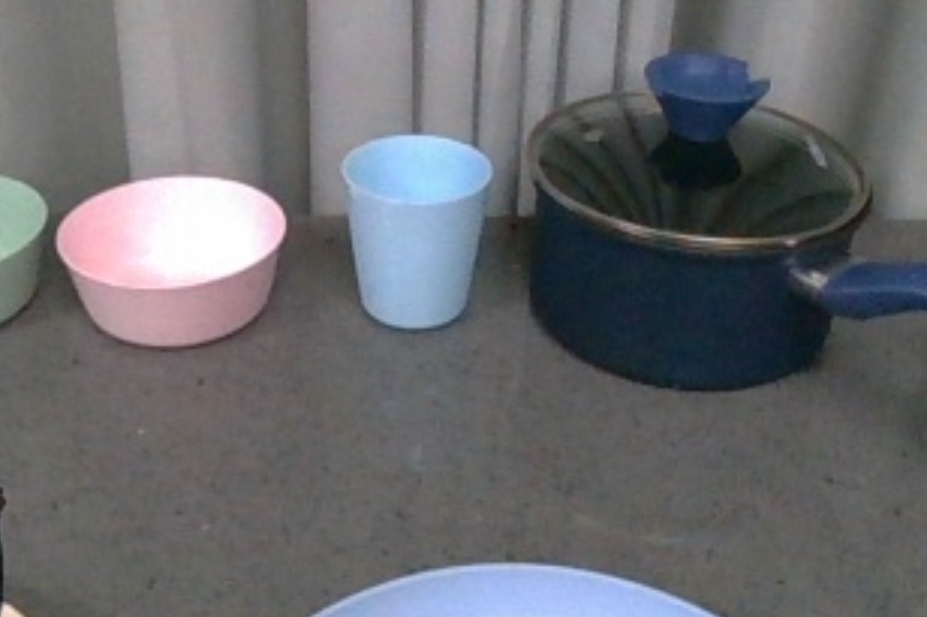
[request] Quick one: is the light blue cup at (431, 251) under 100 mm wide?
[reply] Yes.
